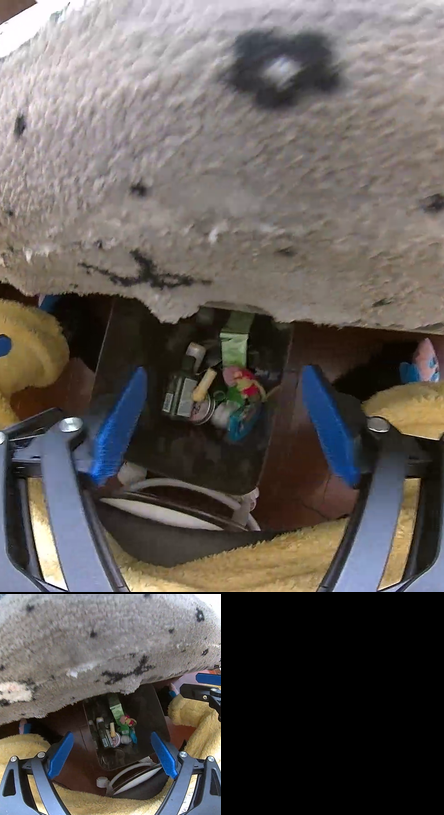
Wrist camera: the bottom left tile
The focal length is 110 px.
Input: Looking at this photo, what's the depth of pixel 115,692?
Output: Measured from the camera, pixel 115,692 is 214 millimetres away.
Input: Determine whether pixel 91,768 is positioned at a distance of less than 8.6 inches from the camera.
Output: nope
